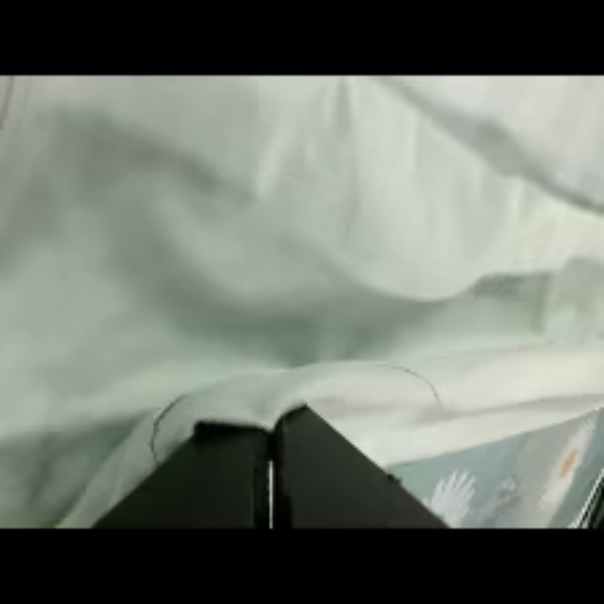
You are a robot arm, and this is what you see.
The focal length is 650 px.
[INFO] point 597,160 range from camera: 41 centimetres
